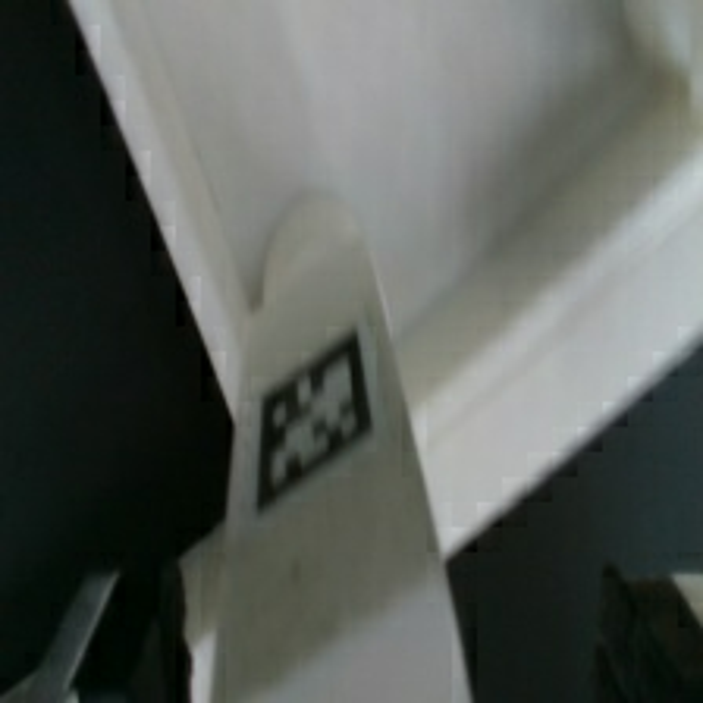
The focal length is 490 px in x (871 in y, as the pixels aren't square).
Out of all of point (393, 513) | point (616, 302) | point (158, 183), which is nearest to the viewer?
point (393, 513)

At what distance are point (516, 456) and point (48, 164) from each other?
136 mm

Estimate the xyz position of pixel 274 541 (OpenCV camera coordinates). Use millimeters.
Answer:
(-12, 17, 75)

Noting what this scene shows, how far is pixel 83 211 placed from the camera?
138mm

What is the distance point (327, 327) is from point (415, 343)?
0.191 ft

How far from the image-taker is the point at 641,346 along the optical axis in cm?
13.9

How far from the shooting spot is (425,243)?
151 millimetres

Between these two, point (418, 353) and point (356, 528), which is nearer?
point (356, 528)

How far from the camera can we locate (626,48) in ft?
0.480

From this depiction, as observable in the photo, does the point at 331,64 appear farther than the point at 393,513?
Yes

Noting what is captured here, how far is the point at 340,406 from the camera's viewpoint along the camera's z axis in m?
0.086

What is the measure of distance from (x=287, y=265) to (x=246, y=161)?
0.068 feet

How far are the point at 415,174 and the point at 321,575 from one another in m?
0.094

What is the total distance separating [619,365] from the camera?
139 millimetres

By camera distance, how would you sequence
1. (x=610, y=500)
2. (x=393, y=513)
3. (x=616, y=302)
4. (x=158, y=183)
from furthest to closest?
(x=610, y=500) > (x=616, y=302) > (x=158, y=183) > (x=393, y=513)

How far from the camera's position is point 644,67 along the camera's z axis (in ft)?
0.487

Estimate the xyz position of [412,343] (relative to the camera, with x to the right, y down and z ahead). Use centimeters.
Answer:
(1.7, 0.0, 15.1)

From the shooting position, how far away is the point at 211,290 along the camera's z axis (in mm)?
118

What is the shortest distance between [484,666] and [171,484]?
0.414 feet

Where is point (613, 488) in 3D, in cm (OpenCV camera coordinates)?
(9.7, 3.0, 18.7)

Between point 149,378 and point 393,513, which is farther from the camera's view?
point 149,378

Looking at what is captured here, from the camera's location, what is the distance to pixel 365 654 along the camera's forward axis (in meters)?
0.061

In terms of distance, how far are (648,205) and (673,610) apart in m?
0.078
